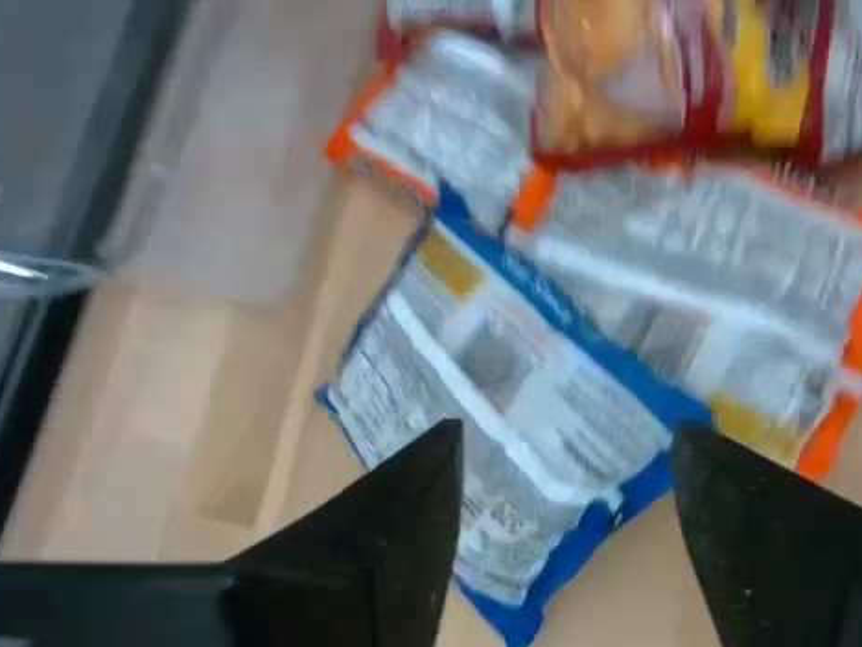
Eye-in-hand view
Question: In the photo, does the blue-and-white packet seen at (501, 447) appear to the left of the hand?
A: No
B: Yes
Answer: B

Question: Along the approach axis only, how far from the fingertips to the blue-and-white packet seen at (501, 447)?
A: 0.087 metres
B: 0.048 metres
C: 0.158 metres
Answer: A

